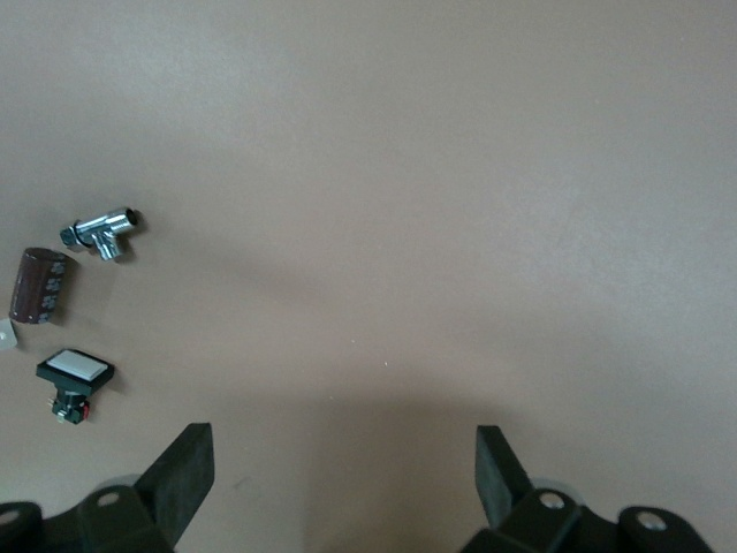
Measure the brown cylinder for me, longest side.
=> 2.5 inches.
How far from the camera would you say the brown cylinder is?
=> 14.5 inches.
